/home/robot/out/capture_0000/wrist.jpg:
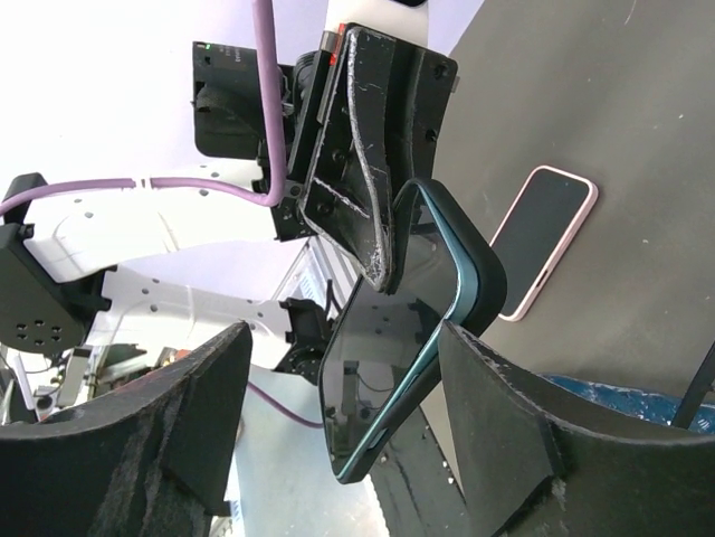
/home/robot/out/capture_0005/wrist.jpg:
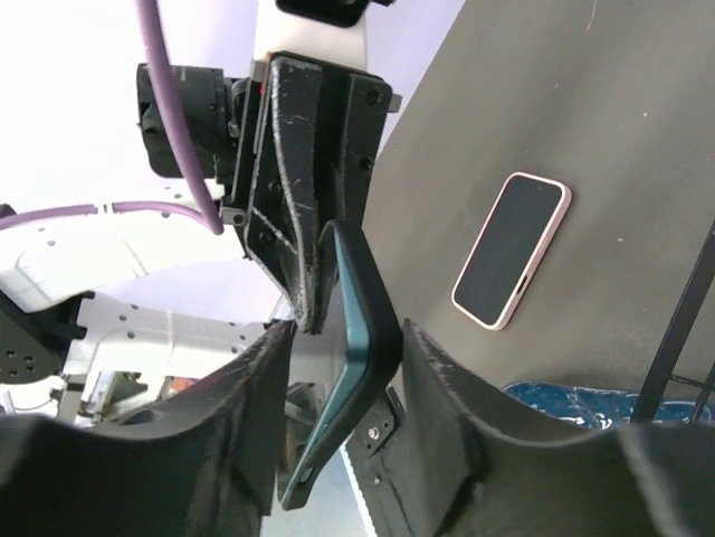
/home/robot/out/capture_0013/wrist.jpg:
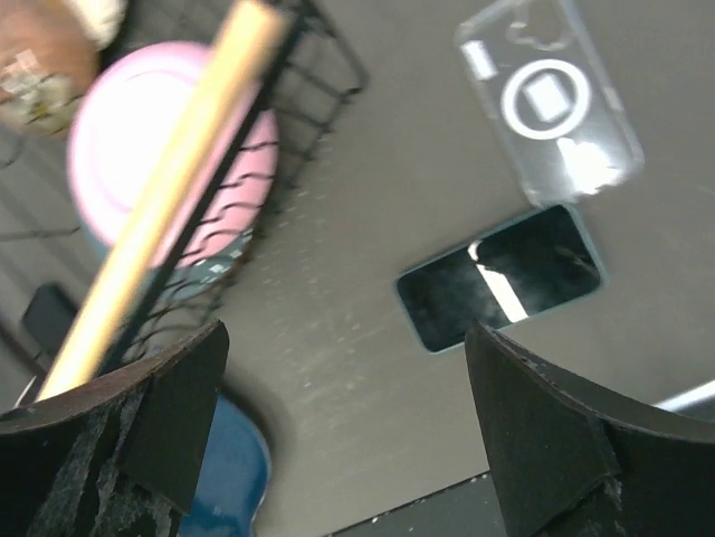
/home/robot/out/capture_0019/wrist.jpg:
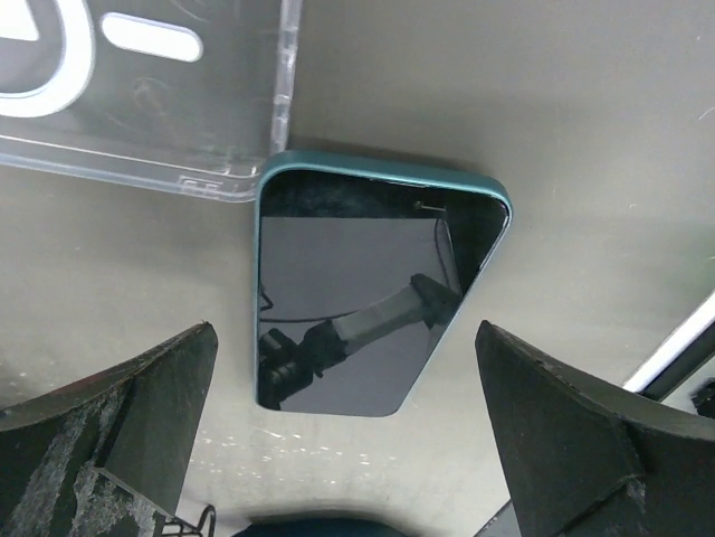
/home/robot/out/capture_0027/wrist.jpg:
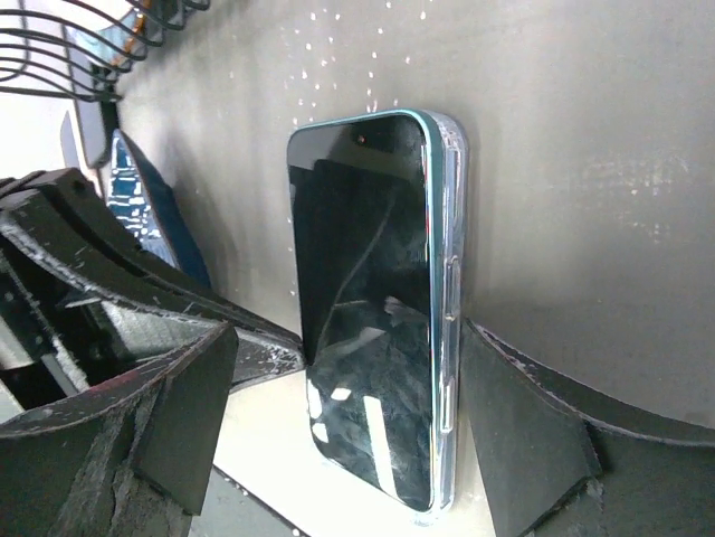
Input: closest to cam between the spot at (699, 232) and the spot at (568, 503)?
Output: The nearer one is the spot at (568, 503).
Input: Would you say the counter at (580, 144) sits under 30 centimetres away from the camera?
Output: yep
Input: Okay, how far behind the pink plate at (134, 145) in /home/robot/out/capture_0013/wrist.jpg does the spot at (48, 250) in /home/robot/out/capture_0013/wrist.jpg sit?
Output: 13.4 centimetres.
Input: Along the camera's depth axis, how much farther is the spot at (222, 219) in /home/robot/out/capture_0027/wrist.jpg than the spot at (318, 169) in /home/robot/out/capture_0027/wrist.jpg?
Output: 10.1 centimetres more distance.
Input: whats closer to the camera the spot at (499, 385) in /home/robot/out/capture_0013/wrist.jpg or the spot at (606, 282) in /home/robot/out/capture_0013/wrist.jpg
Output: The spot at (499, 385) in /home/robot/out/capture_0013/wrist.jpg is closer to the camera.
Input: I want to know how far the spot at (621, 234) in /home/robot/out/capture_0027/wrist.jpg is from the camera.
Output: That's 11.5 centimetres.
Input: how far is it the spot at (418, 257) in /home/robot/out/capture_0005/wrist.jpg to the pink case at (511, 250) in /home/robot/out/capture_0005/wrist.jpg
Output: The distance is about 15.1 centimetres.
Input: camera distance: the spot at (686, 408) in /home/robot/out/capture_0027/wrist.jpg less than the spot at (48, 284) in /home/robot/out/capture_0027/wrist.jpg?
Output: yep
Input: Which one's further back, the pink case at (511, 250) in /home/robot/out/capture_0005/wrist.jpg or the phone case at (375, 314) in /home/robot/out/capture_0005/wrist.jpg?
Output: Looks like the pink case.
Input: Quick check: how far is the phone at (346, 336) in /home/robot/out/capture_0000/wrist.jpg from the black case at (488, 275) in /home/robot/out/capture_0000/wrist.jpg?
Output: Roughly 11.1 centimetres.
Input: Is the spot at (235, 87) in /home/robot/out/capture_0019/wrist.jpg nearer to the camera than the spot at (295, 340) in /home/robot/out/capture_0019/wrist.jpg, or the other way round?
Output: Closer: the spot at (235, 87) in /home/robot/out/capture_0019/wrist.jpg
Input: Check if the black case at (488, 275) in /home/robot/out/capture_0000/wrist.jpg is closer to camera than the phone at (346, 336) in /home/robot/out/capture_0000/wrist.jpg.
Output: yep
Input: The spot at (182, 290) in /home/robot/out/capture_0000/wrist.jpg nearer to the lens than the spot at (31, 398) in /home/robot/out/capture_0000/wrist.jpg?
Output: yep
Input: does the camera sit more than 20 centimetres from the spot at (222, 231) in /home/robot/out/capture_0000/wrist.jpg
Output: yep
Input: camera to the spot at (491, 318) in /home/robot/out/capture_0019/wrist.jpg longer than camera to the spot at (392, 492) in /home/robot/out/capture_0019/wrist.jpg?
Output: nope
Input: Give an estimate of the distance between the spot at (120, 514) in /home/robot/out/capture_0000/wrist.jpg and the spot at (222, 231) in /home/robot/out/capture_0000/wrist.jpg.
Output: About 30.2 centimetres apart.
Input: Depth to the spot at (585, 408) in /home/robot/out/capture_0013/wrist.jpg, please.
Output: The depth is 7.9 centimetres.
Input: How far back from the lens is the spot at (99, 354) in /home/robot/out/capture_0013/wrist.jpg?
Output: I'd say 22.5 centimetres.
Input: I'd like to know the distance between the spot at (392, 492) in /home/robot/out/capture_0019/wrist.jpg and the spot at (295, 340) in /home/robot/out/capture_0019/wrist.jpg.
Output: My estimate is 20.3 centimetres.
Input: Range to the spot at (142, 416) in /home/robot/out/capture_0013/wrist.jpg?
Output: I'd estimate 8.9 centimetres.
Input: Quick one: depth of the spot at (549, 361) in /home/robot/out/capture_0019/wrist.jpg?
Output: Looks like 10.8 centimetres.
